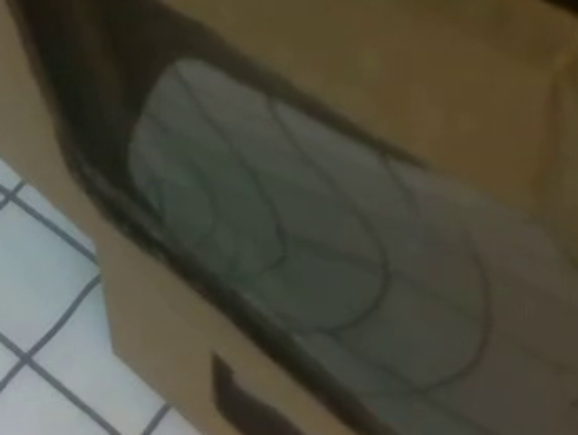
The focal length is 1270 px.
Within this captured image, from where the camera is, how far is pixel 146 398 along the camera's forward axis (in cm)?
39.7

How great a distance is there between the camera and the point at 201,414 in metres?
0.372

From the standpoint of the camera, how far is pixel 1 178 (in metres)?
0.445

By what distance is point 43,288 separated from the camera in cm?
42.0

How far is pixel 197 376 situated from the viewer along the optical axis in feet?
1.133
